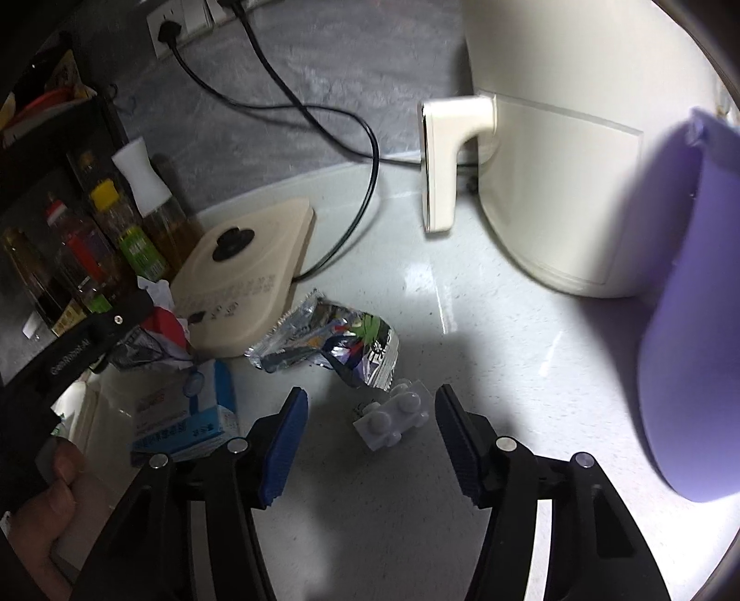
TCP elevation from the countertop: 4 cm
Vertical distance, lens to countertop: 16 cm
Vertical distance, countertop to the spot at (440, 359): 0 cm
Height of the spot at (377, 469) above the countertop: 0 cm
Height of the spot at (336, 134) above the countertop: 9 cm
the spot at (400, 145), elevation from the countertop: 6 cm
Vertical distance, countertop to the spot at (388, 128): 9 cm
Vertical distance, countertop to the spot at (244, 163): 10 cm
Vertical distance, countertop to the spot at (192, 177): 11 cm
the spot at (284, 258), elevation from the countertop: 3 cm
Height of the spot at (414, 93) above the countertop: 13 cm
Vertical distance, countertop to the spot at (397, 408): 2 cm
